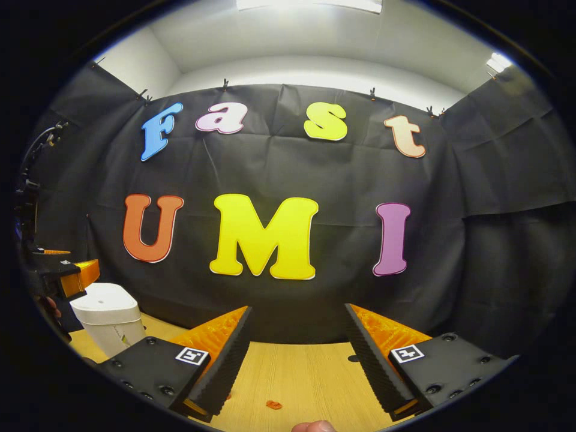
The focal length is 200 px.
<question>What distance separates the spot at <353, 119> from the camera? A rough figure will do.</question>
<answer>Approximately 31in.</answer>
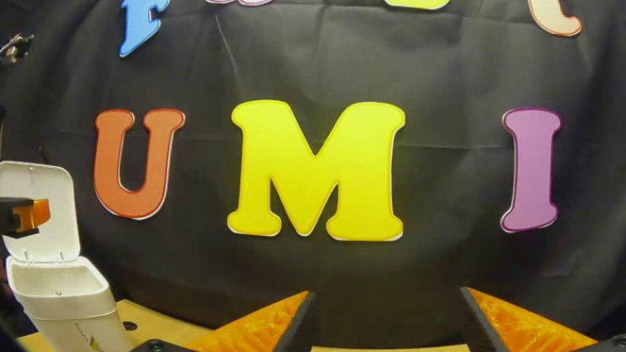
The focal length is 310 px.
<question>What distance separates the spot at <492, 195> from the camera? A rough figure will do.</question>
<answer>Approximately 21in.</answer>
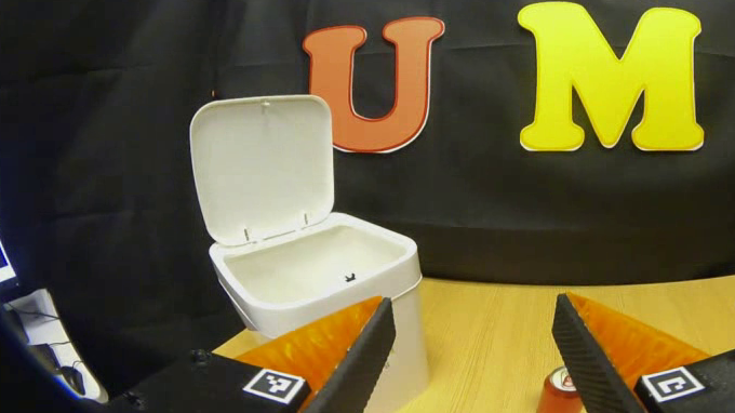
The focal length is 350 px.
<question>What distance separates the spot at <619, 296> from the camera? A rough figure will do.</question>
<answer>Approximately 22in.</answer>
